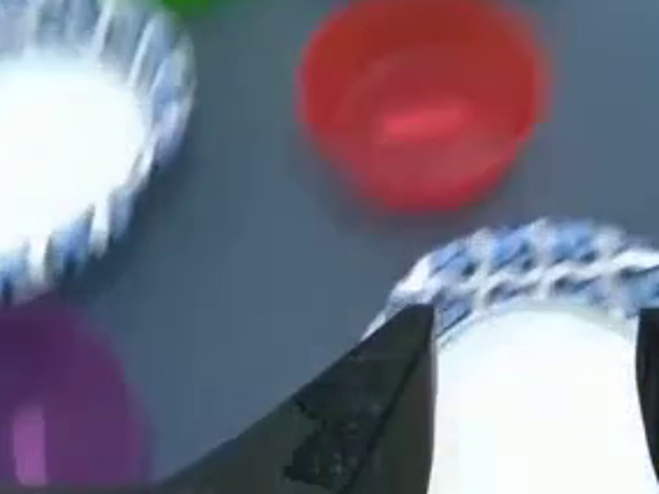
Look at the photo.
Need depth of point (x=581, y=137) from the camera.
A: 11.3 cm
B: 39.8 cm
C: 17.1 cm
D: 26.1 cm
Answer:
B
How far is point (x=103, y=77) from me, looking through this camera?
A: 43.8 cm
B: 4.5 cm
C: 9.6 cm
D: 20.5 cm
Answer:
A
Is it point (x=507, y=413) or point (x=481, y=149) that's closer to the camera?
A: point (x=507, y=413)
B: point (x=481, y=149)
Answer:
A
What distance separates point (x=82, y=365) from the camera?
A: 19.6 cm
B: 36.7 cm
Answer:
B
